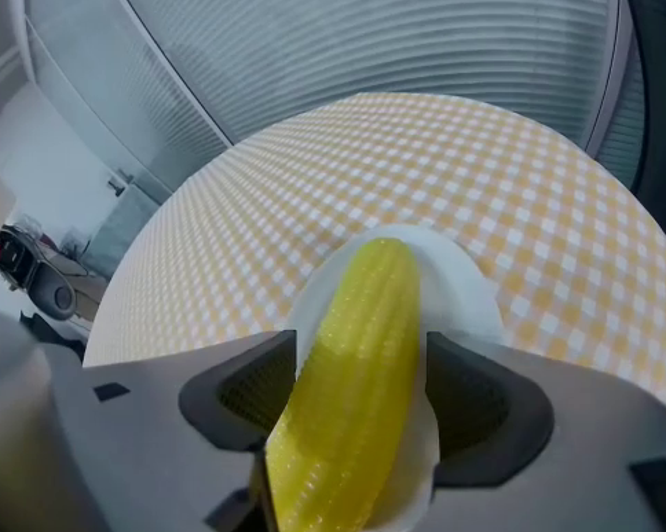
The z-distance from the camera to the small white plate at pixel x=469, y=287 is 93 mm.
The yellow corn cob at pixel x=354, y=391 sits 77 mm from the camera.
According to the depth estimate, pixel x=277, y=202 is 225 mm from the camera.
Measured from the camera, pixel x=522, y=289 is 90 mm away.
